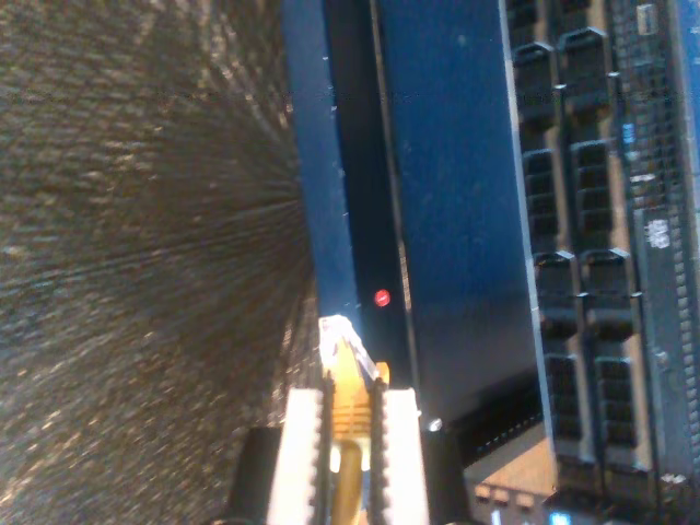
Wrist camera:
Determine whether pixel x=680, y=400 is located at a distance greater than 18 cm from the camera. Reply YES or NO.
YES
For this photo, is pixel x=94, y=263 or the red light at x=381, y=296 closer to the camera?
Pixel x=94, y=263
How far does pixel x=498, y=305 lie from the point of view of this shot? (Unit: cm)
58.7 cm
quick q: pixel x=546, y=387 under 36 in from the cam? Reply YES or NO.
YES
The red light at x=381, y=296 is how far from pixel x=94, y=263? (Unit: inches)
8.4 in
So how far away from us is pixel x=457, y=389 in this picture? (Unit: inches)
21.2 in
